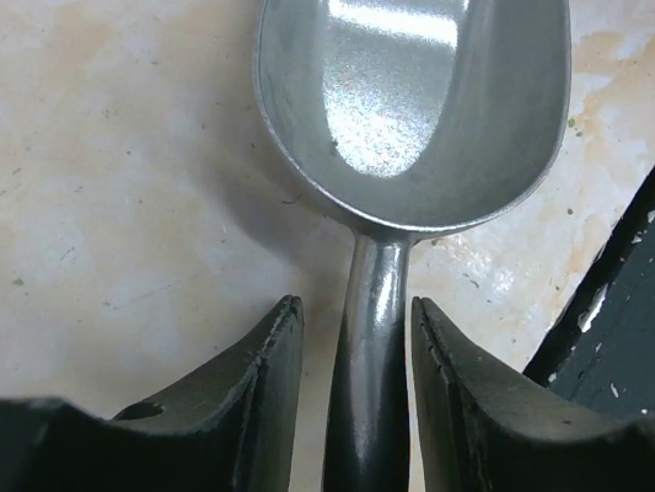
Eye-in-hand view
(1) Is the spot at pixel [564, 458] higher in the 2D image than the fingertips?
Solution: No.
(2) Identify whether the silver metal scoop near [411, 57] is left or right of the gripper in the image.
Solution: Right, as far as I can tell.
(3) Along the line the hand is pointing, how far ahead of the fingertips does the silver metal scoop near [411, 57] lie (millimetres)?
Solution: 65mm.
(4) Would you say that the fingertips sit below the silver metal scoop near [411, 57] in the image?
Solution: Yes.
